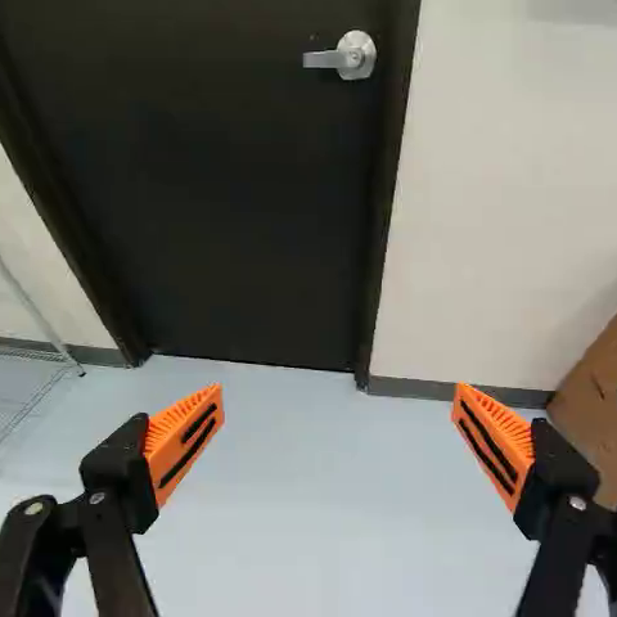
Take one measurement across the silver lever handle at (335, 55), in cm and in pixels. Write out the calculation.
True size ≈ 14.3 cm
Edge pixels: (304, 55), (375, 55)
Apparent size = 375 - 304 = 71 px
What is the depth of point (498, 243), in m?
0.740
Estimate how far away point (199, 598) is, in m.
0.690
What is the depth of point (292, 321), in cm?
105.4
